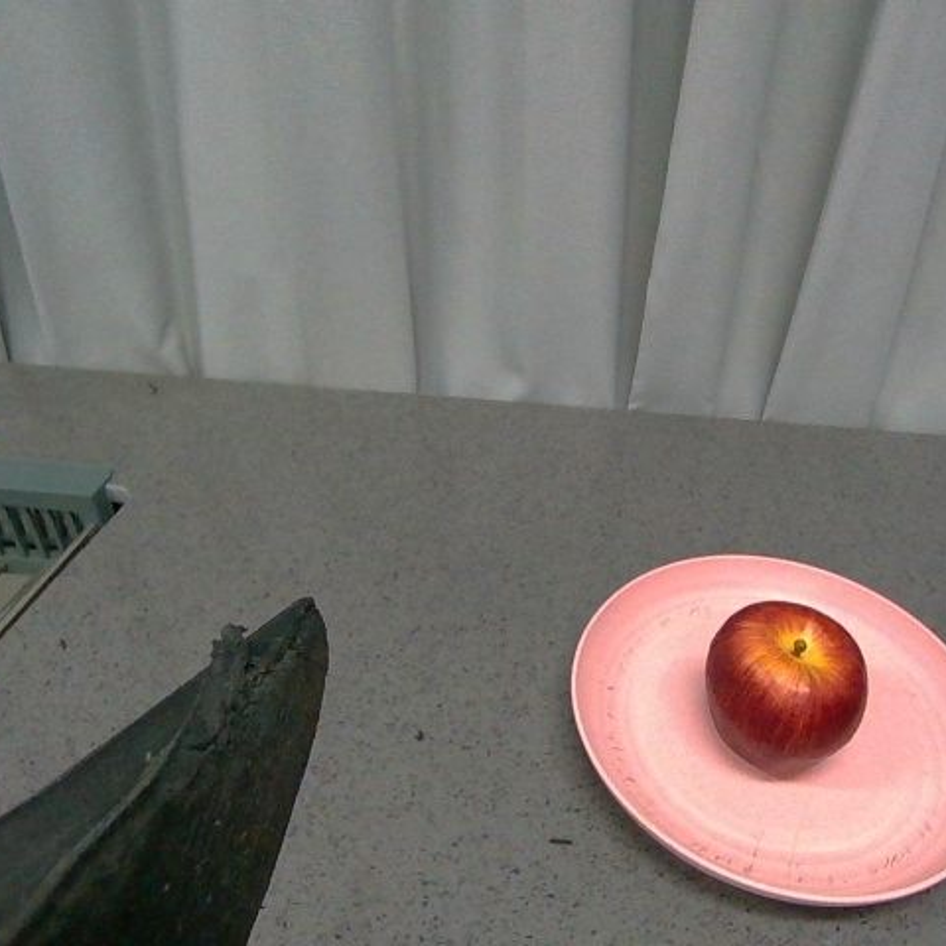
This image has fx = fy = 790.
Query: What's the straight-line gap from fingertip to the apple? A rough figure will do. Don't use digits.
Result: Two hundred ninety-three millimetres.
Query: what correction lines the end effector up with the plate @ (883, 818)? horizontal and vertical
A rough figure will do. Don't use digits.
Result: Right by one hundred forty-three millimetres / down by two hundred sixty-eight millimetres.
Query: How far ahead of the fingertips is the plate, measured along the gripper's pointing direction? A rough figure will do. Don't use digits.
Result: One hundred seventy-two millimetres.
